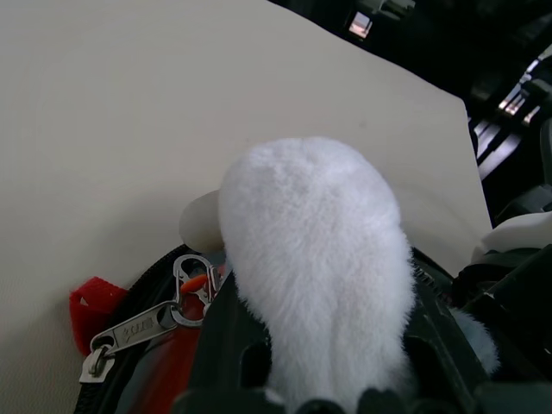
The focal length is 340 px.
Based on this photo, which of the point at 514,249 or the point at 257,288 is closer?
the point at 257,288

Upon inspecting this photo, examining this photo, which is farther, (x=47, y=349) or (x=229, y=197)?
(x=47, y=349)

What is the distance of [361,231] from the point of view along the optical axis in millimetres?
64

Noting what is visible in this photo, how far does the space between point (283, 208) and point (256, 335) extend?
2.4 cm

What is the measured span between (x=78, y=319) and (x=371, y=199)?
0.107 m

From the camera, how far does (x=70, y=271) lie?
135 mm

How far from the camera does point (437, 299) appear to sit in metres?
0.067

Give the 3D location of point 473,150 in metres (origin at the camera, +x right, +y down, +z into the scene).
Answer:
(0.217, -0.065, 0.375)

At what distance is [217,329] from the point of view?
63 millimetres

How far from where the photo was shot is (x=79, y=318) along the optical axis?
4.56 inches

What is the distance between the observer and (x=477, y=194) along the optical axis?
12.15 inches

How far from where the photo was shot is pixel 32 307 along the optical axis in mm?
123

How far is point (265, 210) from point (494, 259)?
9.4 cm

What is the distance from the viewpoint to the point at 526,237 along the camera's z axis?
11.3 centimetres

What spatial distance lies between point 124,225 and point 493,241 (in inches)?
6.09

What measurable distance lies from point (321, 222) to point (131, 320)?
0.078 m

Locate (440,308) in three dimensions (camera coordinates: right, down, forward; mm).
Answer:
(31, 19, 65)

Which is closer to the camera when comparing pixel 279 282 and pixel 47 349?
pixel 279 282

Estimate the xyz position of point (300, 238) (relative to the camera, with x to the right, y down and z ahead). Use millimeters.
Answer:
(4, 5, 62)

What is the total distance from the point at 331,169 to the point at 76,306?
0.333ft

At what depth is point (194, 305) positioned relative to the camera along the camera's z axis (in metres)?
0.110
